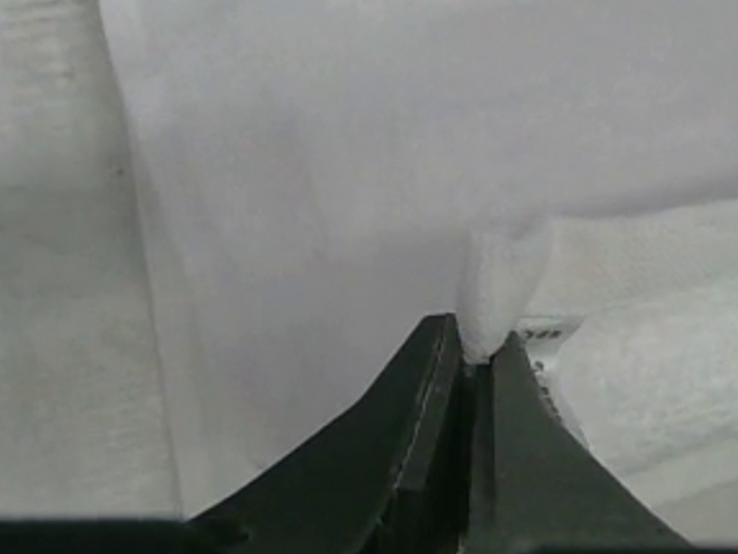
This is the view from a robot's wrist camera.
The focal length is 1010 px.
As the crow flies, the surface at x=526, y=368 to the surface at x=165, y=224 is 16.7 centimeters.
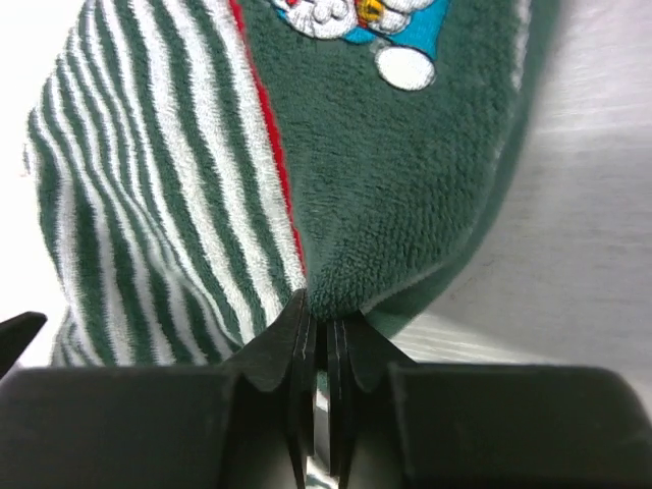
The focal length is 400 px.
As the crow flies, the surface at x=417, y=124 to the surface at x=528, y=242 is 4.6 centimeters.
